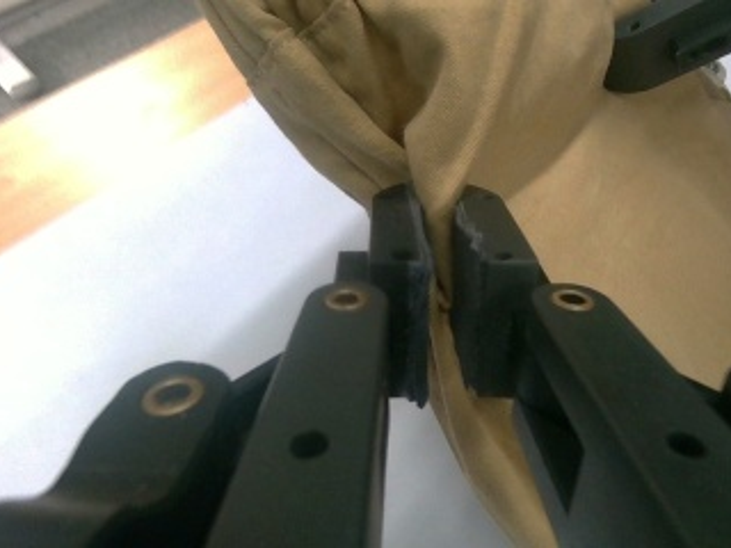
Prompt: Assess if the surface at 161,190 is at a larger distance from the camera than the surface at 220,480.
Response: Yep.

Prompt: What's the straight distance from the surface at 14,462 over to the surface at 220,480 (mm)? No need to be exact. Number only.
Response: 167

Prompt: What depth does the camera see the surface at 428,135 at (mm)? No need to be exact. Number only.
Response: 99

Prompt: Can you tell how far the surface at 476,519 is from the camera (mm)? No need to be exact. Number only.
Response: 173

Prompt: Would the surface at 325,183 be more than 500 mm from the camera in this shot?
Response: Nope.

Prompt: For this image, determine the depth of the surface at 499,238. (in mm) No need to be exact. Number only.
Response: 86

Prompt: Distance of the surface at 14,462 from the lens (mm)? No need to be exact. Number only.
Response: 183

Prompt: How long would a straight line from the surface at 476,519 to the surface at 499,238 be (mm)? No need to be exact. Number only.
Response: 128

